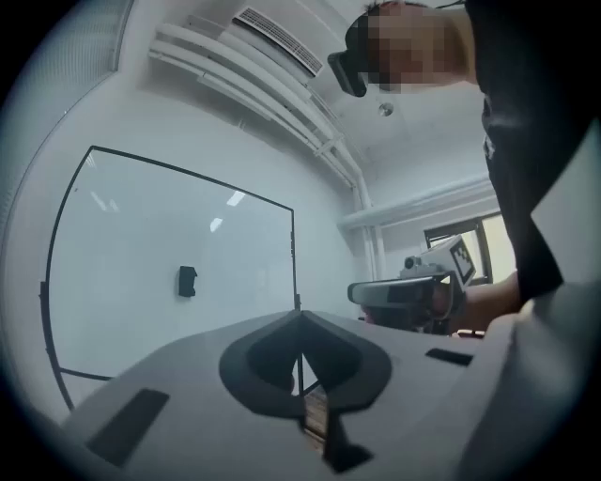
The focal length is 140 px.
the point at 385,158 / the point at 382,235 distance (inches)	55.1
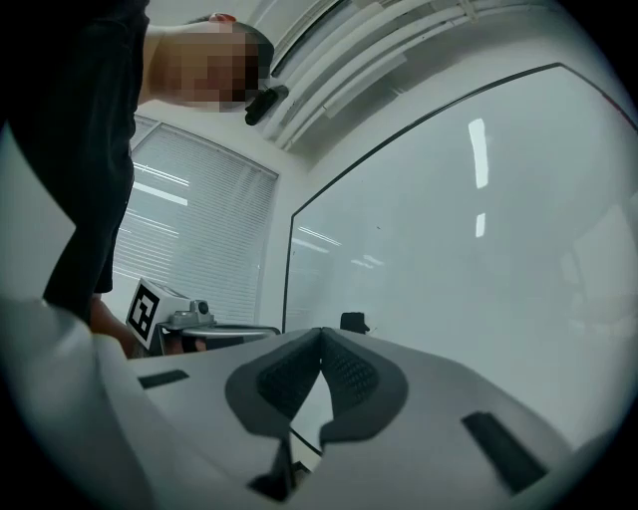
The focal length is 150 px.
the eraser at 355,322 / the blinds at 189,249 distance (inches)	35.1
